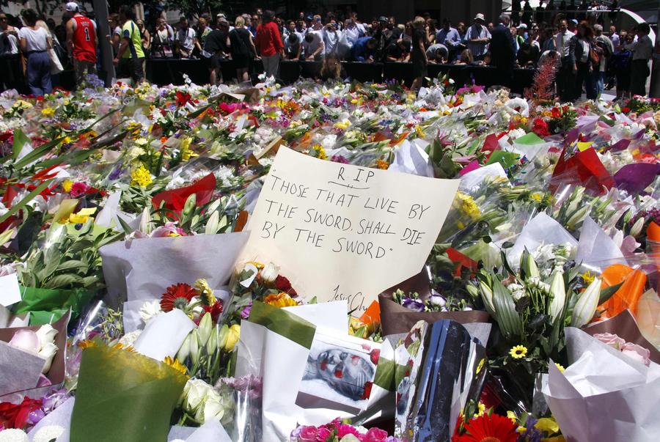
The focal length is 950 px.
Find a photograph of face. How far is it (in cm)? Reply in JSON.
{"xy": [340, 369], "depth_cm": 178.1}
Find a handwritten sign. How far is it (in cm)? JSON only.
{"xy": [345, 226], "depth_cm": 219.5}
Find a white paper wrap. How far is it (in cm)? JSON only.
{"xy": [168, 263], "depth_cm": 206.3}
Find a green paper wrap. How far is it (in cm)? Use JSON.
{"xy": [51, 303], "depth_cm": 208.5}
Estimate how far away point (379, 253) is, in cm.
213.8
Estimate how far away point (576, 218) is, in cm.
237.7
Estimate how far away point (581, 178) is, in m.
2.67
